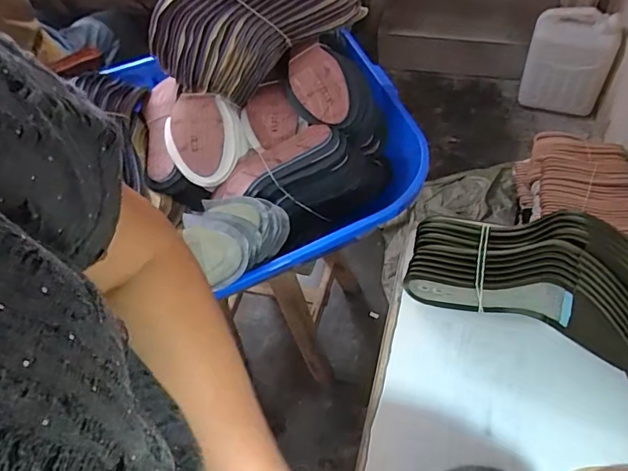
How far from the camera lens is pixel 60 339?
0.177m

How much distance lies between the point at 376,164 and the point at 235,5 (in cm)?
32.3

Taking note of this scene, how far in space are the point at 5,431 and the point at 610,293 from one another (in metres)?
0.504

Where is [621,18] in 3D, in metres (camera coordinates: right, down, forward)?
(0.955, -0.676, 1.428)

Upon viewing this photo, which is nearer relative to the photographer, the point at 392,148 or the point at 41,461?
the point at 41,461

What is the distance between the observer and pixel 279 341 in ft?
4.556

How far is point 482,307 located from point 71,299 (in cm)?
44.9

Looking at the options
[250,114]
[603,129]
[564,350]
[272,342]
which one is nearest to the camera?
[564,350]

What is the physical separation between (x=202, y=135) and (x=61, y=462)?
2.028ft

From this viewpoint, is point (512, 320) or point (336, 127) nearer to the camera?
point (512, 320)

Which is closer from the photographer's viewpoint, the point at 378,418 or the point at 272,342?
the point at 378,418

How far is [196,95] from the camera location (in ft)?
2.507

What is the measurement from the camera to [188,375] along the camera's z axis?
0.336 m

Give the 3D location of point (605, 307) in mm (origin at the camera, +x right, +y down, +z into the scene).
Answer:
(295, 72, 466)

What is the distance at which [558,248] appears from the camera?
499 millimetres

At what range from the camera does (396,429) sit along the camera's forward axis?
1.693ft

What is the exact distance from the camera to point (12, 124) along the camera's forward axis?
215mm

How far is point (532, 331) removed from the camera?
20.63 inches

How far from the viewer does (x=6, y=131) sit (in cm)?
21.3

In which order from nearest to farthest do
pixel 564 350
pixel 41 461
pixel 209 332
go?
pixel 41 461, pixel 209 332, pixel 564 350

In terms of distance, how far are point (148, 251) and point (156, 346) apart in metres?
0.063

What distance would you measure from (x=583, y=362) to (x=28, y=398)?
20.39 inches

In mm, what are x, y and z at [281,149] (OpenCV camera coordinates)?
(-46, -126, 716)
